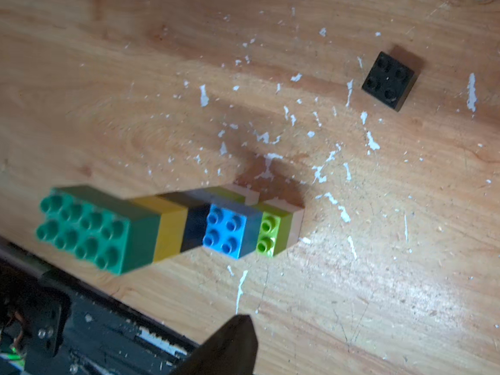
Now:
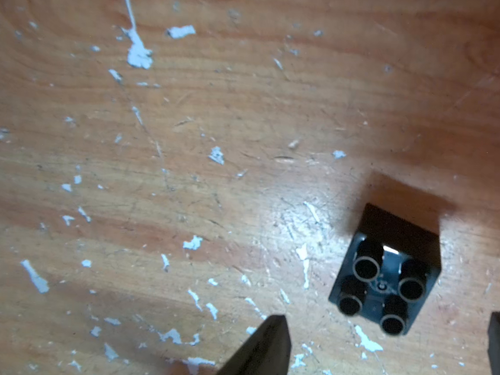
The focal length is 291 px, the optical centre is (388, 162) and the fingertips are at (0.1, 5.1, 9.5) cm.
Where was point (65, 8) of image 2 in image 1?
out of view
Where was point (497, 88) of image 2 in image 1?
[447, 9]
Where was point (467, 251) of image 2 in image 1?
[429, 86]
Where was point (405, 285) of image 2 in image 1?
[387, 91]
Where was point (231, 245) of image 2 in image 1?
[315, 79]
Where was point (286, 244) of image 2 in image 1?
[342, 79]
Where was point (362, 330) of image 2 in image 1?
[370, 134]
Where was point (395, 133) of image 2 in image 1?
[404, 25]
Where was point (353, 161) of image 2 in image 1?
[384, 37]
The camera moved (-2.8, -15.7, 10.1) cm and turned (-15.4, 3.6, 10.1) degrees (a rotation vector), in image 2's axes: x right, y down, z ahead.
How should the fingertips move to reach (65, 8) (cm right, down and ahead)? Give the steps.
In image 1: out of view, so can't triangulate
Estimated depth ≈ 10.8 cm
Right of the camera ≈ -12.1 cm
Down from the camera ≈ -5.4 cm
Offset = (right, down, depth) − fingertips = (-12.1, -5.4, 10.8) − (0.1, 5.1, 9.5) = (-12.2, -10.5, 1.3) cm
Would closing now pinch that exact spot? no
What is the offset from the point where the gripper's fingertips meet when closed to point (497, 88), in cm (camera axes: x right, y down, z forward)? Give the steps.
In image 1: (447, 9)
Lens distortion: small, but non-square pixels can throw off triangulation
Estimated depth ≈ 9.7 cm
Right of the camera ≈ 3.6 cm
Down from the camera ≈ -2.3 cm
Offset = (right, down, depth) − fingertips = (3.6, -2.3, 9.7) − (0.1, 5.1, 9.5) = (3.5, -7.4, 0.2) cm
Would closing now pinch that exact spot? no
